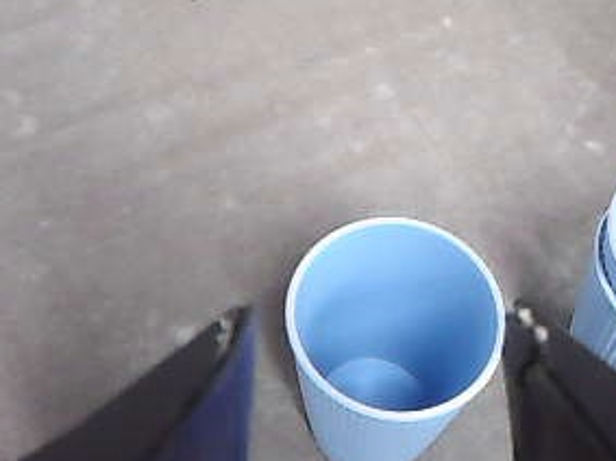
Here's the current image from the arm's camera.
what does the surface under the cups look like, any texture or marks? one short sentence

It's a mottled grey-brown with pale spots and faint streaks.

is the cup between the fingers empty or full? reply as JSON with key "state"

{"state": "empty"}

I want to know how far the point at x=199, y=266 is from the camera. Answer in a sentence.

Its depth is about 505 mm.

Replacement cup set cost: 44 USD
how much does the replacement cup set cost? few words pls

44 USD

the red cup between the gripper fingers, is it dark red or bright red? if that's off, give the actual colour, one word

Blue

